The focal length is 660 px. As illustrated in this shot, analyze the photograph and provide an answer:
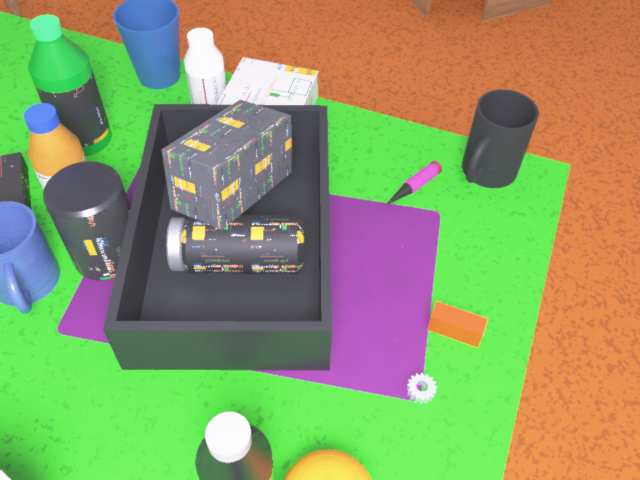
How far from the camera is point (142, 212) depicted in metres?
0.673

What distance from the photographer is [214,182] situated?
2.054ft

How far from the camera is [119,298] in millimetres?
596

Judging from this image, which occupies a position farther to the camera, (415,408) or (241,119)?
(241,119)

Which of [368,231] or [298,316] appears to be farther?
[368,231]

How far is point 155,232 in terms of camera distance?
73.1 cm

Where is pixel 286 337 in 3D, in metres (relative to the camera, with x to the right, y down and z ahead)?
(-0.030, 0.087, 0.587)

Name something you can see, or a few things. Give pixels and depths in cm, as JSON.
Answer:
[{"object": "block", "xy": [457, 324], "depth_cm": 64.3}, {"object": "mug", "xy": [24, 259], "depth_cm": 63.4}]

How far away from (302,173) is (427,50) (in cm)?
148.1

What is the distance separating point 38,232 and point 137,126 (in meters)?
0.248

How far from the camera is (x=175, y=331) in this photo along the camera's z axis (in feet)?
1.896

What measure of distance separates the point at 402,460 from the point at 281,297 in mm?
203

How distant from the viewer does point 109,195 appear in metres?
0.626

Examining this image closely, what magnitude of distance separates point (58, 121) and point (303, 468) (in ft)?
1.319

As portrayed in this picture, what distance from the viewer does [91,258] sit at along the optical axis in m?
0.662

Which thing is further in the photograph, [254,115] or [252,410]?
[254,115]

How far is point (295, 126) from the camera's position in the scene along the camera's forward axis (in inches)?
30.60

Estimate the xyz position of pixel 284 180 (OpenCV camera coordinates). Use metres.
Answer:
(-0.042, -0.071, 0.788)
